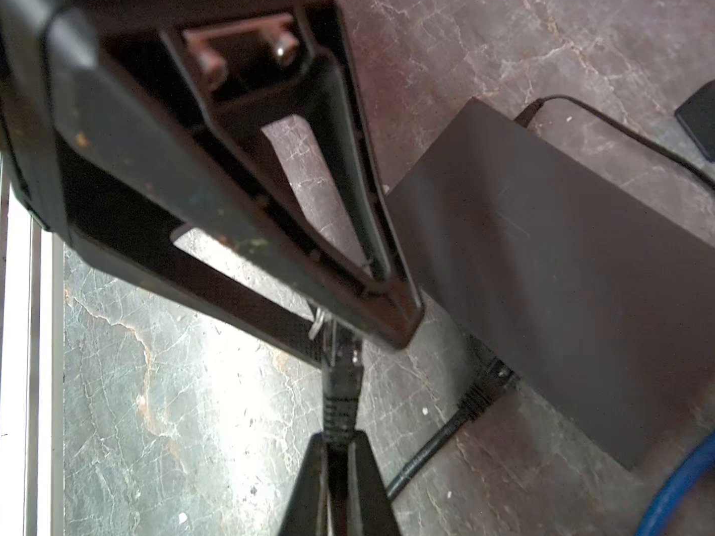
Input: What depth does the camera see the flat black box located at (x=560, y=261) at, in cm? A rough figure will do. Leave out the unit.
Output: 18
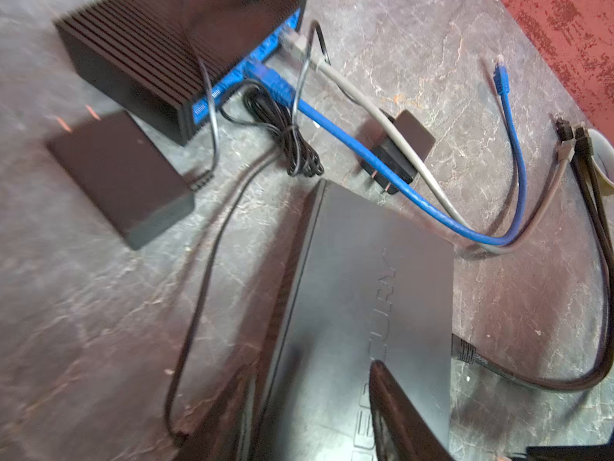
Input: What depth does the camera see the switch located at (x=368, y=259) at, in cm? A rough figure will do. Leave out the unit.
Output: 15
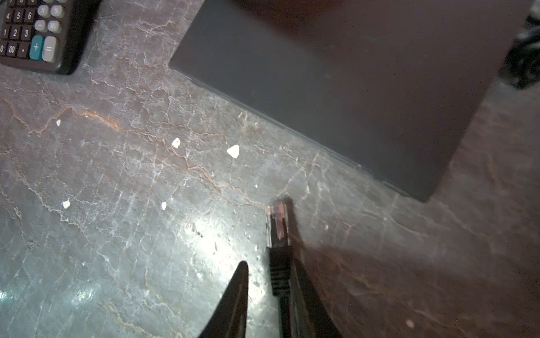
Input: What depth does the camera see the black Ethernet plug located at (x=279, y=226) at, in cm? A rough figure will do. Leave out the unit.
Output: 11
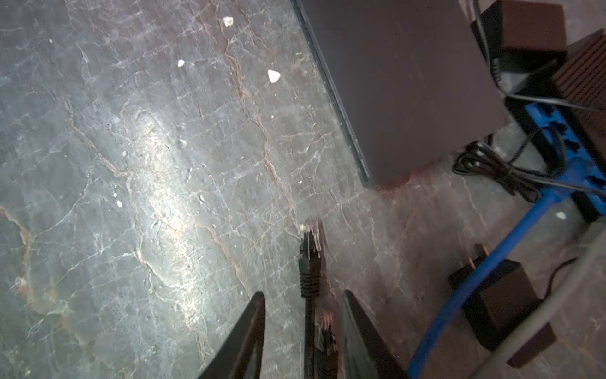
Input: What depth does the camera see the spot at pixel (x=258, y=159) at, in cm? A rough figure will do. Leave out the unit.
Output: 15
